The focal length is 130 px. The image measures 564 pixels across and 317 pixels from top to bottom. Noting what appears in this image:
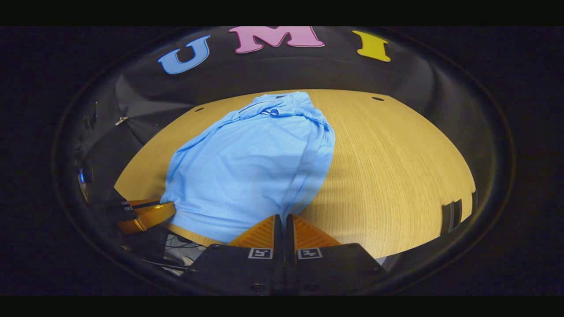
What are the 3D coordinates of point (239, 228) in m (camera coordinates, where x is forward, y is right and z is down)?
(0.150, -0.056, 0.088)

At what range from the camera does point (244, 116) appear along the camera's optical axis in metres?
0.34

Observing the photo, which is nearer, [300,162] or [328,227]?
[328,227]

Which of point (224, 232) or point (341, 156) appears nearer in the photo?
point (224, 232)

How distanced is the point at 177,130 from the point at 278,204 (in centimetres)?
63.0

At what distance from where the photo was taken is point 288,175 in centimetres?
19.8

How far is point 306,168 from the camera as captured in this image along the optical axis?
19.7 cm

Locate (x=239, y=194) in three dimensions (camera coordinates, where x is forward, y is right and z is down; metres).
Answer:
(0.186, -0.064, 0.042)

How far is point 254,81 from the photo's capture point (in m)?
0.54

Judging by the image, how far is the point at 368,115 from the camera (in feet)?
1.00

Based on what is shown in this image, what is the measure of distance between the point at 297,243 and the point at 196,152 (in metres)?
0.31

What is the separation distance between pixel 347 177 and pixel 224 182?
0.19 m

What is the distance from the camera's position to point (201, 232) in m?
0.15

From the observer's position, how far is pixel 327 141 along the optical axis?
234 millimetres

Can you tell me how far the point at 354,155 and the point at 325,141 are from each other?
0.198 feet

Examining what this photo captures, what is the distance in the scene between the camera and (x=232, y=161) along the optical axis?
0.762 ft

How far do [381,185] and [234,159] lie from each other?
25.6 centimetres

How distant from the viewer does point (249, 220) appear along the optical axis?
0.16 metres

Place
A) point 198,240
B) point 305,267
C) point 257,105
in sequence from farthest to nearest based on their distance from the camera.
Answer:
point 257,105
point 198,240
point 305,267

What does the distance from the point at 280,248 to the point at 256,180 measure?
134 millimetres

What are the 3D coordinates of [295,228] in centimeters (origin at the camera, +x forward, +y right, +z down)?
(10.9, 1.2, 6.1)

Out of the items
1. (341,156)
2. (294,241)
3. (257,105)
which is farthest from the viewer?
(257,105)

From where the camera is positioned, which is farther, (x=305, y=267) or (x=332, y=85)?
(x=332, y=85)
